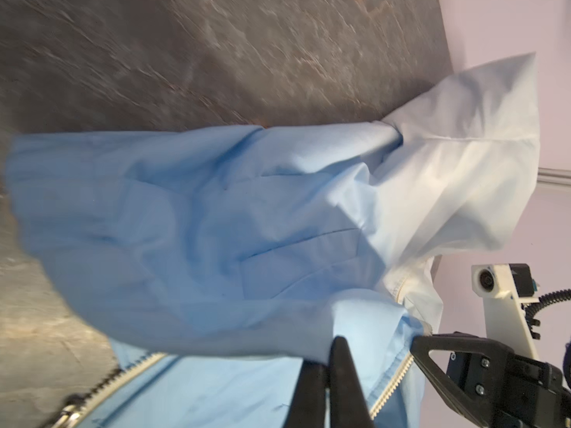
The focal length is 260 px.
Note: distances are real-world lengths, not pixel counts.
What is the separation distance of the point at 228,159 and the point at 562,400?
0.300m

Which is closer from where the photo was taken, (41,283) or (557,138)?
(41,283)

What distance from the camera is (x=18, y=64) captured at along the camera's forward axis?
14.1 cm

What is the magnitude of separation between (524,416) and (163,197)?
0.288 m

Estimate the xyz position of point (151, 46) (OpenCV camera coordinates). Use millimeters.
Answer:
(-80, -96, 171)

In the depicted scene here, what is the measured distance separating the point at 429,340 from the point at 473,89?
25.2 centimetres

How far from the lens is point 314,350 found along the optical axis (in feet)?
0.278

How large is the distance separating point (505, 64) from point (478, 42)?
0.907 ft

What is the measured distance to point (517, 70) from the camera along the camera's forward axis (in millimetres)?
235

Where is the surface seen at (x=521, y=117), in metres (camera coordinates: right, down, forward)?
(0.241, -0.092, 0.234)

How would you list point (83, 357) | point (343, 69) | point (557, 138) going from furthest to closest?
point (557, 138), point (343, 69), point (83, 357)

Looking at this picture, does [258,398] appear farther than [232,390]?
Yes

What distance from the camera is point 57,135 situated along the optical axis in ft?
0.506

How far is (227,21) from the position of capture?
0.635ft

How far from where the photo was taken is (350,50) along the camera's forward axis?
27.7 cm

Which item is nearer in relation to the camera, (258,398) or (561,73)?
(258,398)

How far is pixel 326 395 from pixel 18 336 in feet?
0.596

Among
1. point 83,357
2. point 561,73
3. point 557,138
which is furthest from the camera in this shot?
point 557,138

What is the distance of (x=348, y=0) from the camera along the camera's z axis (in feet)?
0.852

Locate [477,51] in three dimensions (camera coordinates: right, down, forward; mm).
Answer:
(372, -296, 454)

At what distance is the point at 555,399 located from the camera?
16.5 cm

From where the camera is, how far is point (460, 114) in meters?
0.263

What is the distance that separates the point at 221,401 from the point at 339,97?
304 mm
